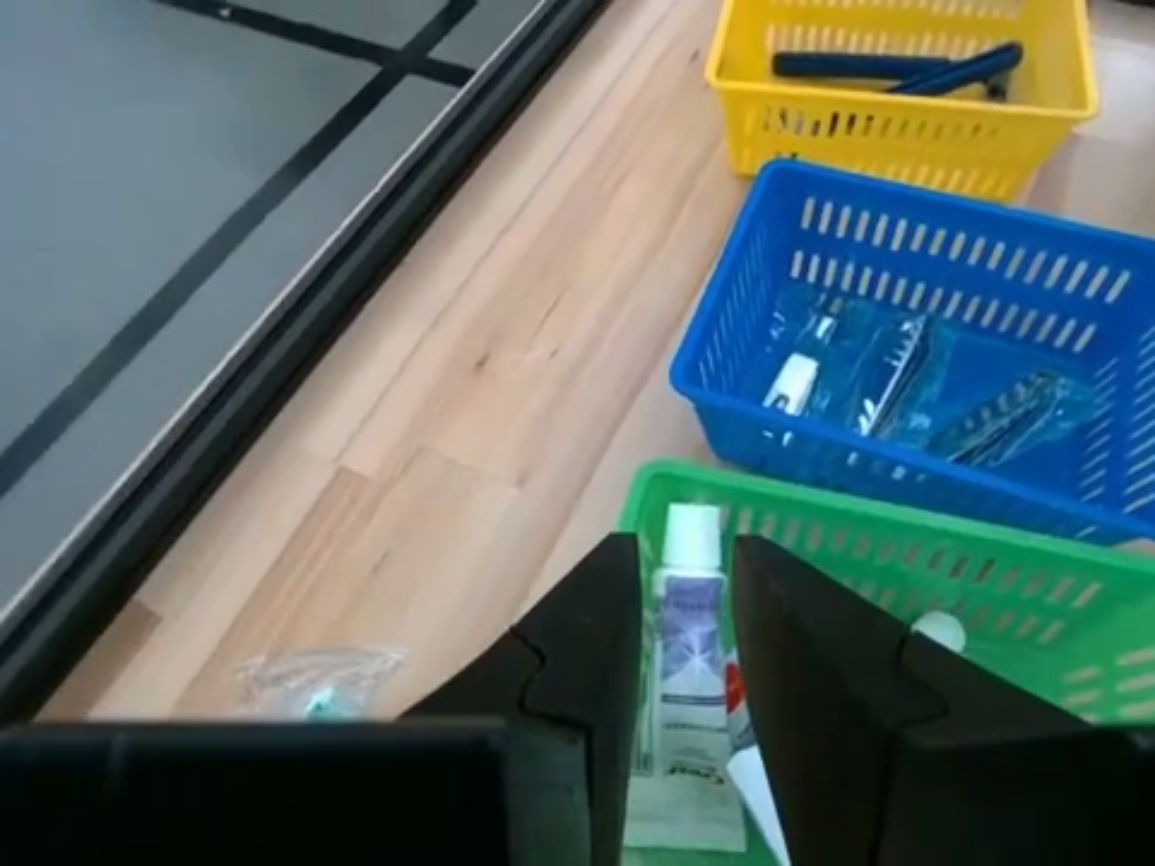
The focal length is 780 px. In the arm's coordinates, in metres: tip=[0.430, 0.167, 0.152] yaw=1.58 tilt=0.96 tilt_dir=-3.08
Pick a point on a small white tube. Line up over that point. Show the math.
Small white tube: pixel (689, 650)
Where the gripper would land: (687, 781)
Offset right in the picture ≈ 0.001 m
Offset up in the picture ≈ 0.029 m
Picture right, in the arm's axes = (cos(yaw), sin(yaw)) = (cos(1.58), sin(1.58)) = (-0.009, 1.000)
Picture up, in the arm's axes = (-sin(yaw), cos(yaw)) = (-1.000, -0.009)
Move = offset right × picture right + offset up × picture up = 0.001 × (-0.009, 1.000) + 0.029 × (-1.000, -0.009) = (-0.029, 0.001) m
New position = tip + move = (0.430, 0.167) + (-0.029, 0.001) = (0.401, 0.168) m
Distance to move = √((-0.029)² + 0.001²) = 0.029 m
Lined up to begin with (within 0.02 m)? 0.029 ≥ 0.02, so no
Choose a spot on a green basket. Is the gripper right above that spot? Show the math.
Green basket: pixel (1144, 600)
Where the gripper would land: (687, 781)
Offset right in the picture ≈ 0.125 m
Offset up in the picture ≈ 0.038 m
Picture right, in the arm's axes = (cos(yaw), sin(yaw)) = (cos(1.58), sin(1.58)) = (-0.009, 1.000)
Picture up, in the arm's axes = (-sin(yaw), cos(yaw)) = (-1.000, -0.009)
Move = offset right × picture right + offset up × picture up = 0.125 × (-0.009, 1.000) + 0.038 × (-1.000, -0.009) = (-0.039, 0.125) m
New position = tip + move = (0.430, 0.167) + (-0.039, 0.125) = (0.391, 0.292) m
Distance to move = √((-0.039)² + 0.125²) = 0.131 m
Lined up (within 0.02 m)? 0.131 ≥ 0.02, so no
